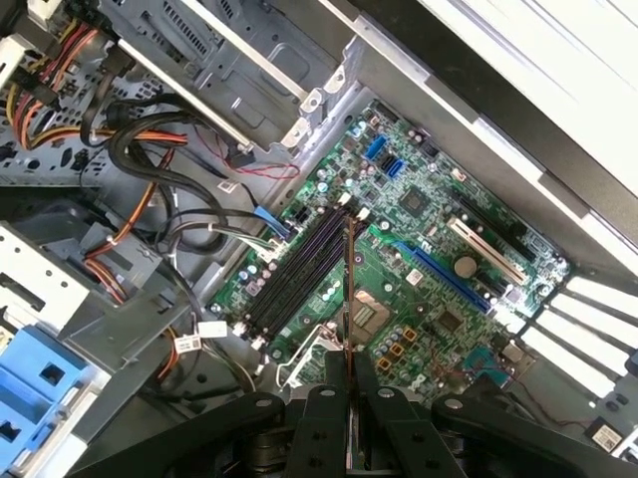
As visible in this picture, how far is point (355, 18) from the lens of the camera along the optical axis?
0.615 feet

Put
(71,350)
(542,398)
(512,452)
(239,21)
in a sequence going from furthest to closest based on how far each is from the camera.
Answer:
(239,21) → (542,398) → (71,350) → (512,452)

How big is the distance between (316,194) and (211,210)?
3.61 inches

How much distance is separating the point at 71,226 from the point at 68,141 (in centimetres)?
6.9

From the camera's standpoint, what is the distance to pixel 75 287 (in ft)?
0.701

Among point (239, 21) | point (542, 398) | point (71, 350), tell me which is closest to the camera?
point (71, 350)

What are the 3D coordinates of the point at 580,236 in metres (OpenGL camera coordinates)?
(0.197, 0.005, -0.295)

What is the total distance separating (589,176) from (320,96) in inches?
5.51

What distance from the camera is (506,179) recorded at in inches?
11.93

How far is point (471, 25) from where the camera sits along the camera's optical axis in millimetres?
346

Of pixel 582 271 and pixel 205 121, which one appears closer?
pixel 205 121

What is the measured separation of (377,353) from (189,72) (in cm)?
29.7

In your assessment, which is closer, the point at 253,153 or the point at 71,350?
the point at 71,350

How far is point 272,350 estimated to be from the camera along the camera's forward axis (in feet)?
1.220

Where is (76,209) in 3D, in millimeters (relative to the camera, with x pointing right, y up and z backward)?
(-195, 27, -312)

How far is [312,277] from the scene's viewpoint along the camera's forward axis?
0.355 meters

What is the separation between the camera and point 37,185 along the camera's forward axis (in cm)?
27.5

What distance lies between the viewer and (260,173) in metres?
0.347

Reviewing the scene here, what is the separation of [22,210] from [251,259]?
6.81 inches

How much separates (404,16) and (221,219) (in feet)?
0.736

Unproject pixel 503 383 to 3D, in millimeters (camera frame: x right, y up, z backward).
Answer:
(161, -123, -342)

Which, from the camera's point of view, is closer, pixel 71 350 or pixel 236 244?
pixel 71 350

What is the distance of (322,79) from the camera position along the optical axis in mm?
347
